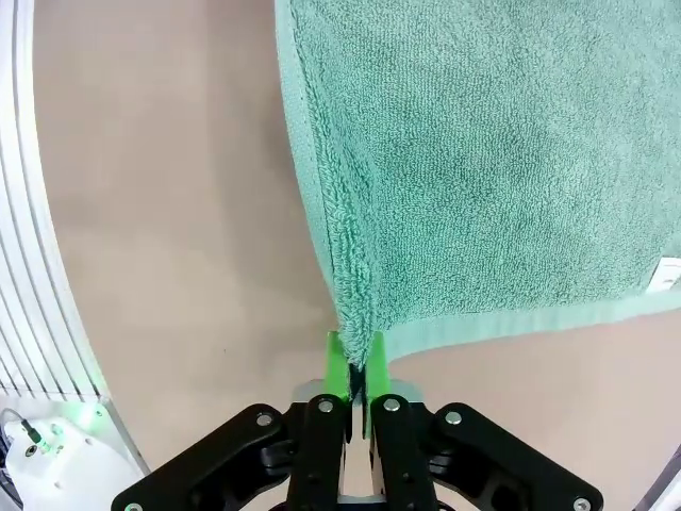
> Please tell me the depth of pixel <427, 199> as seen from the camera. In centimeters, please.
16.9 centimetres.
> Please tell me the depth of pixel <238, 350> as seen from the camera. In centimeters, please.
19.6 centimetres.
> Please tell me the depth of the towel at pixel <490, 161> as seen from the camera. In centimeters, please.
16.4 centimetres.
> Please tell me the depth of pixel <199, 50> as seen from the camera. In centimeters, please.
13.9 centimetres.
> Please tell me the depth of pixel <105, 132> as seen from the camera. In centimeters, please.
14.6 centimetres.
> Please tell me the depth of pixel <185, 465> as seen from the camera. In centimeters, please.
8.5 centimetres.
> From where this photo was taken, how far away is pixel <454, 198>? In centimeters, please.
17.0 centimetres.
